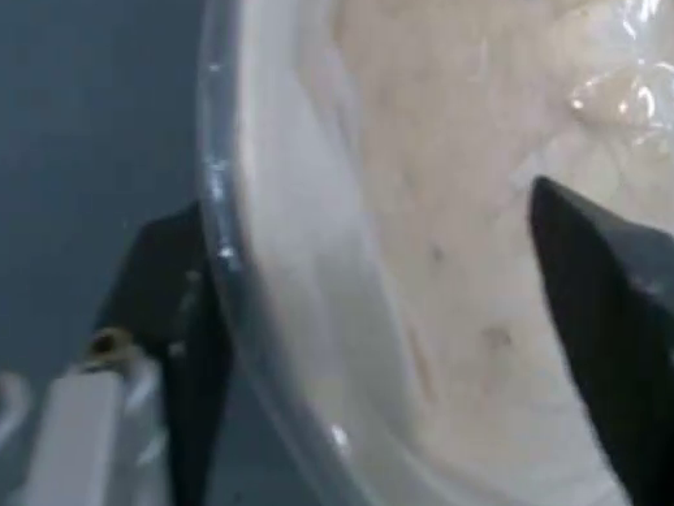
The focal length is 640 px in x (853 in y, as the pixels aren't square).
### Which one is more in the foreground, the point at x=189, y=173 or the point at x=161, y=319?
the point at x=161, y=319

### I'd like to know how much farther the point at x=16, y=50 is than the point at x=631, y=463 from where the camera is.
approx. 1.7 in

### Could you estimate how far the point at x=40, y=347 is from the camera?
approx. 5.6 in

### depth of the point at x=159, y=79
approx. 6.4 in

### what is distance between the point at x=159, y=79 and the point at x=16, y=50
approx. 1.3 in

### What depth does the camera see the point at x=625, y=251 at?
approx. 4.1 in

